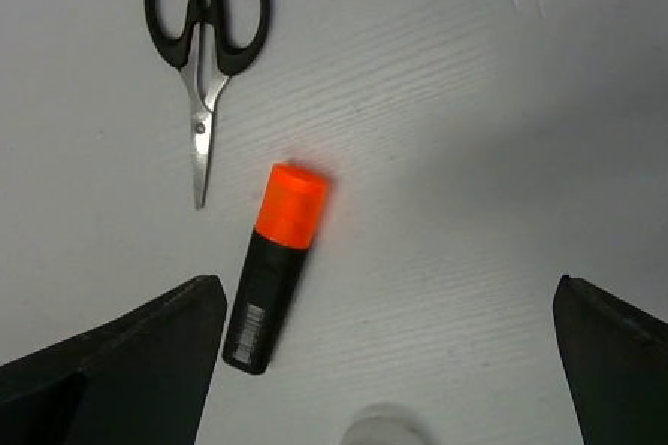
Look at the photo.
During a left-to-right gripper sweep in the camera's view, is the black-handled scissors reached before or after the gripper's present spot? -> before
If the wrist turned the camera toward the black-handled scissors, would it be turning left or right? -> left
